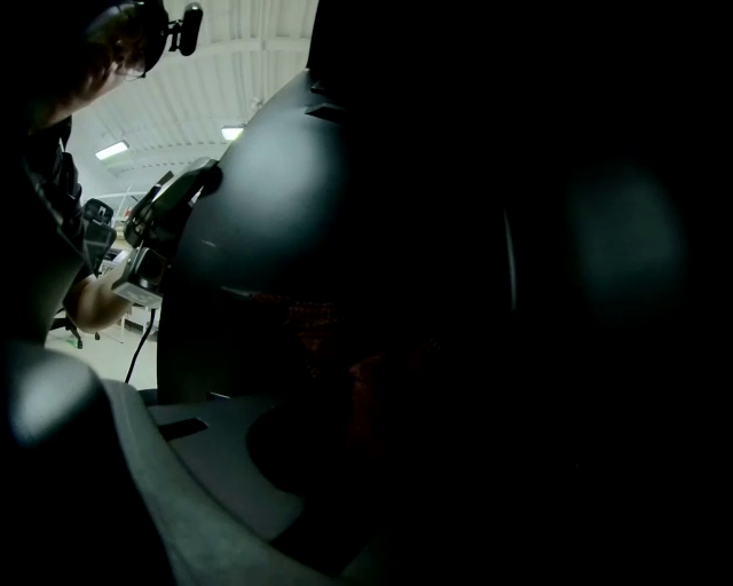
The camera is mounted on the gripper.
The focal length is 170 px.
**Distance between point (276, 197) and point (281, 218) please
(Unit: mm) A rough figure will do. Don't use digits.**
seventeen millimetres

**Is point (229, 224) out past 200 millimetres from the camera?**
no

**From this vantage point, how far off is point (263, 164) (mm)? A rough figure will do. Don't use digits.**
one hundred four millimetres

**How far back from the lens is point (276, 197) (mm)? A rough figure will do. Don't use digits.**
one hundred seven millimetres

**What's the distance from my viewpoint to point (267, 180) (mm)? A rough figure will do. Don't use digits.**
one hundred five millimetres

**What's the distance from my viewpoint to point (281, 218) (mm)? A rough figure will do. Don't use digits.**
one hundred nine millimetres

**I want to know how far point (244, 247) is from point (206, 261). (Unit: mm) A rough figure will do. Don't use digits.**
thirty millimetres

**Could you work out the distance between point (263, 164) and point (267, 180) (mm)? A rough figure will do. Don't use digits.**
seventeen millimetres

